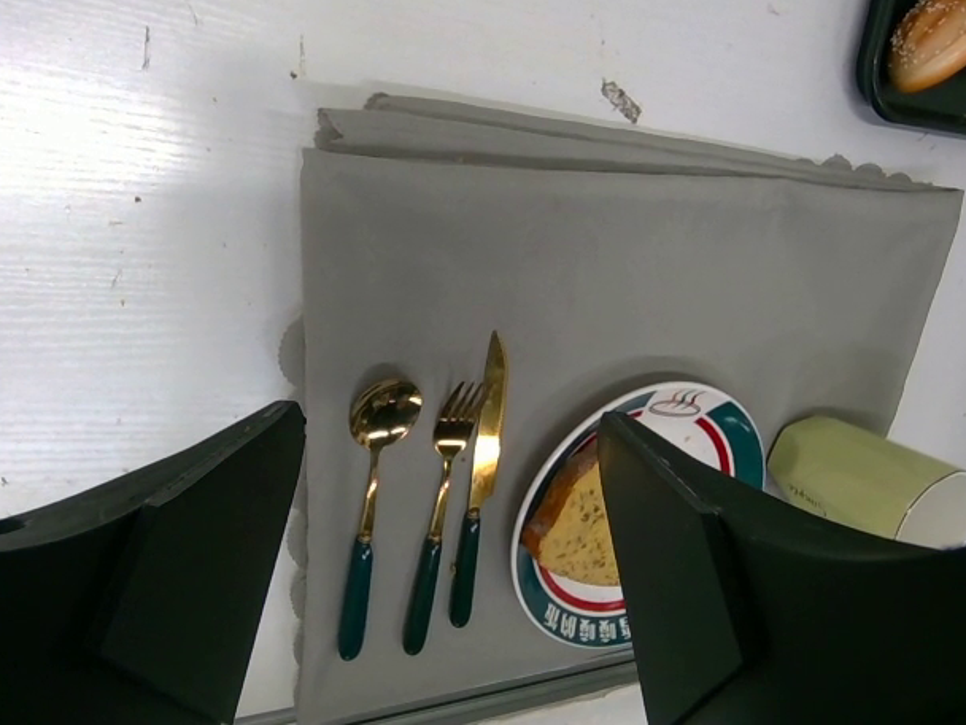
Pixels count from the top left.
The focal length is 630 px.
Query: From the tips of the fingers, how far is it to the brown bread slice at pixel (x=564, y=535) in mm?
Result: 246
Query: is the bun at pixel (x=936, y=40) left of the jaws
Reply YES or NO.
Result: NO
Query: How much reach is still needed along the approach axis to get level with the bun at pixel (x=936, y=40) in mm?
Result: 300
